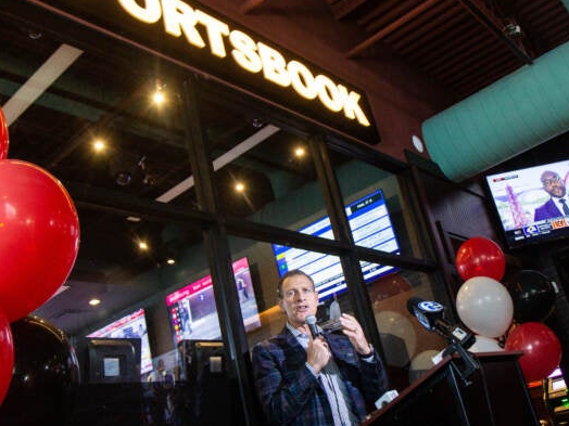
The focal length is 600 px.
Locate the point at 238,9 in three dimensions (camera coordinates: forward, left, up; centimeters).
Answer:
(426, 33, 146)

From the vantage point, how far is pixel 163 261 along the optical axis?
3.20 meters

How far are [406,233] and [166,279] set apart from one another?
99.1 inches

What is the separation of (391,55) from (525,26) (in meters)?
1.50

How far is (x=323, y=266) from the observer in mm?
4070

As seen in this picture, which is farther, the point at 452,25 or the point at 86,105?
the point at 452,25

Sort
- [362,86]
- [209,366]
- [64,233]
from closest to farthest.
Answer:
[64,233] → [209,366] → [362,86]

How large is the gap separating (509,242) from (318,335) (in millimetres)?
4651

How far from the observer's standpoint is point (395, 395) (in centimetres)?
258

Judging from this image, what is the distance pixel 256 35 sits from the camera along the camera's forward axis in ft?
13.6

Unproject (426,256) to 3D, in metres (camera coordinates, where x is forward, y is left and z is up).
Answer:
(5.07, -1.20, -0.37)

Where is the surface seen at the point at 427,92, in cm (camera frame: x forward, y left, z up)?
(659, -157, 132)

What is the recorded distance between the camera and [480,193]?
6738 millimetres

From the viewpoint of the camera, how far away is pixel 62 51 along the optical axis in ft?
9.82

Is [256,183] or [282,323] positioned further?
[256,183]

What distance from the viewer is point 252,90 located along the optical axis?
3811 millimetres

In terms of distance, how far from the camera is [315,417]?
262 centimetres

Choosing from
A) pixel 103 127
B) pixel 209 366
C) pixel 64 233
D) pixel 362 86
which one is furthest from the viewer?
pixel 362 86

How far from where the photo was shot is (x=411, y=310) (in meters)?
2.61

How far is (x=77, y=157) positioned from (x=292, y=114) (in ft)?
5.69

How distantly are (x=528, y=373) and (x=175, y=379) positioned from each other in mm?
2624

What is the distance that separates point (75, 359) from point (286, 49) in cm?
332

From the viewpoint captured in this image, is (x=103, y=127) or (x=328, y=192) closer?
(x=103, y=127)
